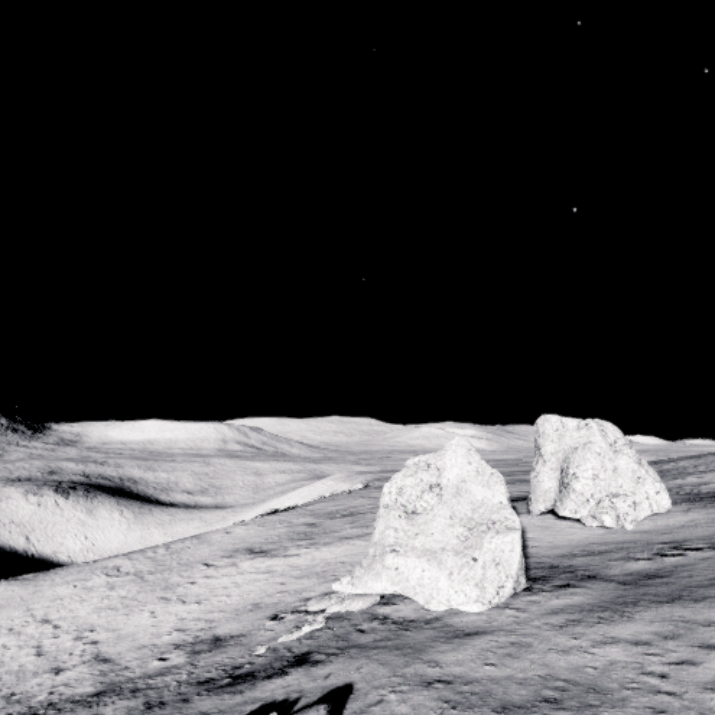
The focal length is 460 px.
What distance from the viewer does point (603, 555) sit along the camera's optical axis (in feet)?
58.9

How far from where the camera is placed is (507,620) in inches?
521

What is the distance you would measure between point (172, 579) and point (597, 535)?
27940 mm

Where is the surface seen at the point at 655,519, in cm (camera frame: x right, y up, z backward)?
(1565, -870, -2262)

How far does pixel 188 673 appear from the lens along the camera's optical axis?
1656cm

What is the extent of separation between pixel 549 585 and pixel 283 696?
9446 millimetres

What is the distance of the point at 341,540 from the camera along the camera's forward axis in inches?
1292

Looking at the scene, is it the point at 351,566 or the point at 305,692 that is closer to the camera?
the point at 305,692

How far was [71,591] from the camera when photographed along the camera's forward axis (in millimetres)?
34627

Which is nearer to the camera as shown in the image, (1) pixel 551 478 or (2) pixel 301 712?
(2) pixel 301 712

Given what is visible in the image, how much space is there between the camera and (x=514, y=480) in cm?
6576

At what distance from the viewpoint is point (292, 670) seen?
1382 centimetres

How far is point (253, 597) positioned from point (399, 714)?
17.4 metres

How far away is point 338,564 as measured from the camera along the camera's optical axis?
26984 millimetres

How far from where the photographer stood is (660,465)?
5285 cm

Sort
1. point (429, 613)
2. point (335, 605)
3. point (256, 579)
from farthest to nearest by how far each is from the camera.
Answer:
1. point (256, 579)
2. point (335, 605)
3. point (429, 613)

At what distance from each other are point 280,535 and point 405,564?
25.7m

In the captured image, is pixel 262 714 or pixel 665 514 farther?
pixel 665 514

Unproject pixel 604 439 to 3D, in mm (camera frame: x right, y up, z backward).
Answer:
(13939, -4870, -24623)

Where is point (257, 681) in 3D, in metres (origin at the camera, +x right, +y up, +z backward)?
(-2.93, -9.93, -13.92)

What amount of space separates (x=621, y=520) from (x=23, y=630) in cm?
3514

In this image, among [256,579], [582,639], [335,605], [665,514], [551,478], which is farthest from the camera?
[256,579]

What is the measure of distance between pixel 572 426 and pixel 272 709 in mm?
22015
